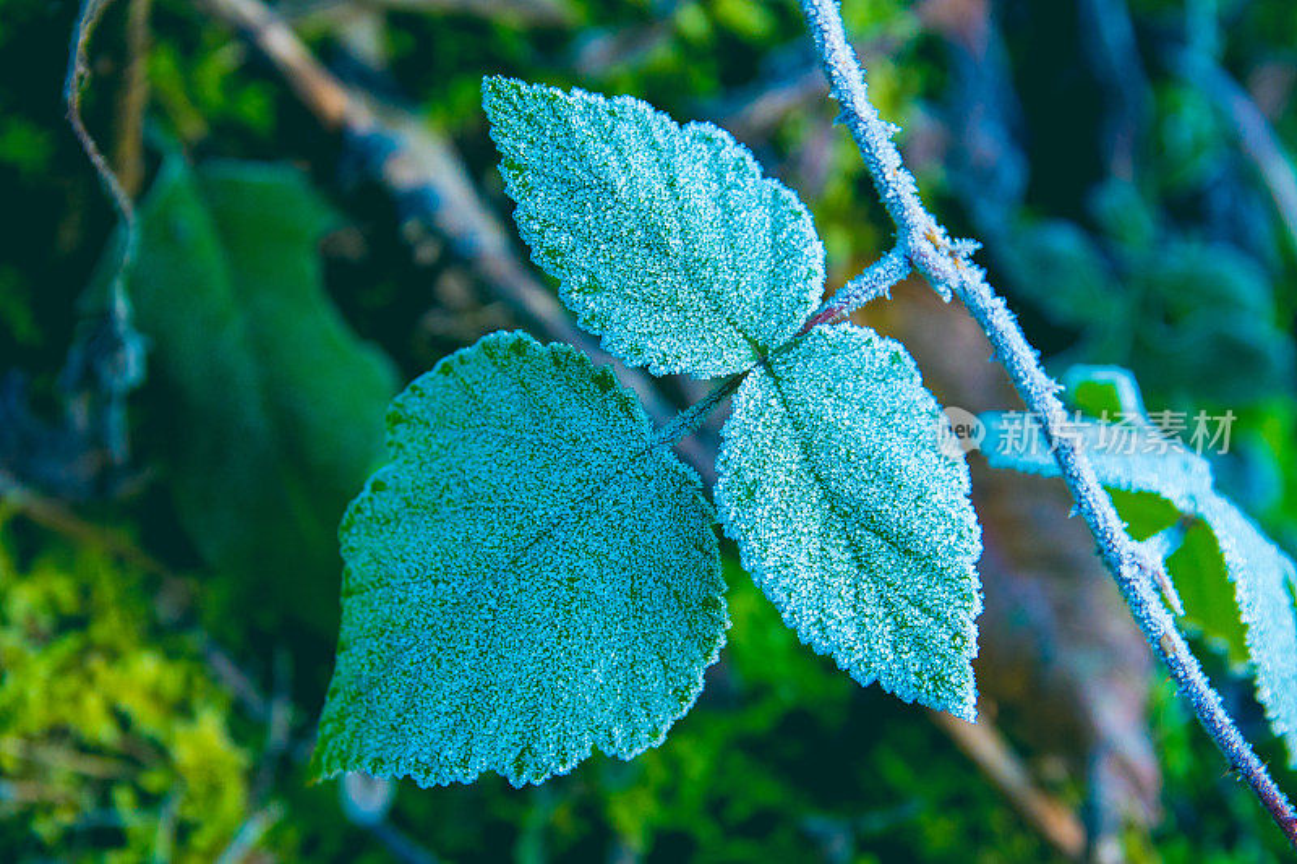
Say which is nearer to the lens: the green leaf in background @ (256, 373) or the leaf stem @ (864, 287).
leaf stem

Can you measure the green leaf in background @ (256, 373) to the leaf stem @ (864, 287) (cm)? A rough figure will do.
11

